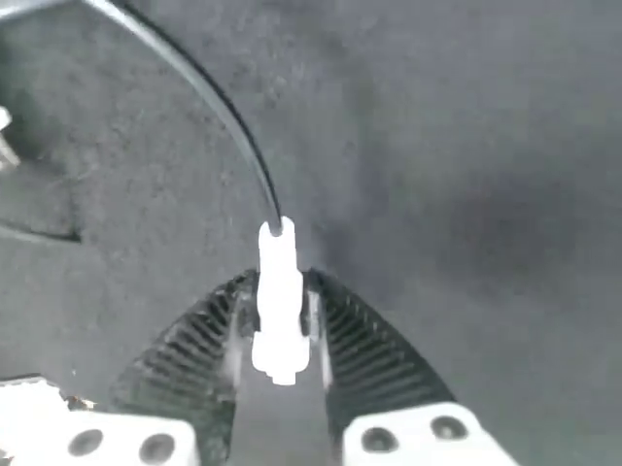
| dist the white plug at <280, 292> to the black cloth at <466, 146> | 6 centimetres. |
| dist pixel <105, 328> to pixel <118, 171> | 9 centimetres. |
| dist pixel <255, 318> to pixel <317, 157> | 5 centimetres. |
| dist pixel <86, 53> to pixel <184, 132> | 3 centimetres. |
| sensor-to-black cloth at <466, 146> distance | 11 centimetres. |
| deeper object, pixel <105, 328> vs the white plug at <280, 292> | Pixel <105, 328>. |
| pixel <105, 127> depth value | 12 centimetres. |
